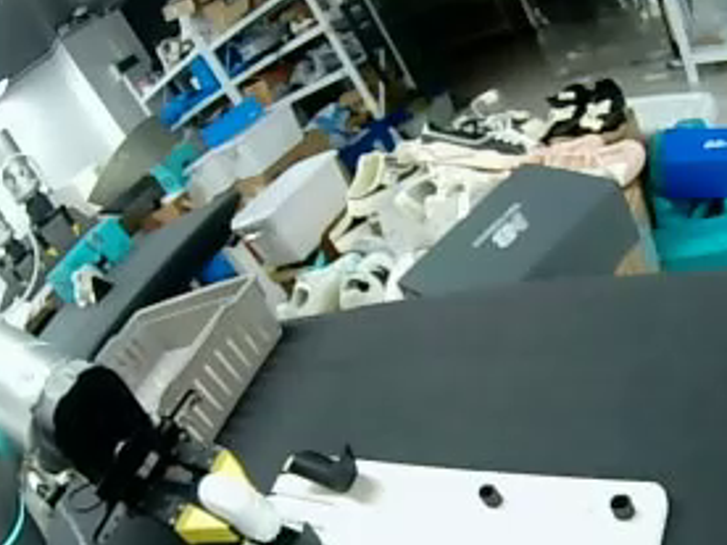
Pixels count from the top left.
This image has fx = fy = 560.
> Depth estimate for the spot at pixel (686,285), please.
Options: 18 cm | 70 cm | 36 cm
36 cm
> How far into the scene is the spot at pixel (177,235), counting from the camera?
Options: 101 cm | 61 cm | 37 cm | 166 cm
166 cm
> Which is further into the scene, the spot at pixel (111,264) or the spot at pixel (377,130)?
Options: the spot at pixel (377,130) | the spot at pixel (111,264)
the spot at pixel (377,130)
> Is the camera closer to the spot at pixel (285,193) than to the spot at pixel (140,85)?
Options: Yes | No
Yes
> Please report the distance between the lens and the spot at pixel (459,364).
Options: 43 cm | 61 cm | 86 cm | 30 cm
43 cm
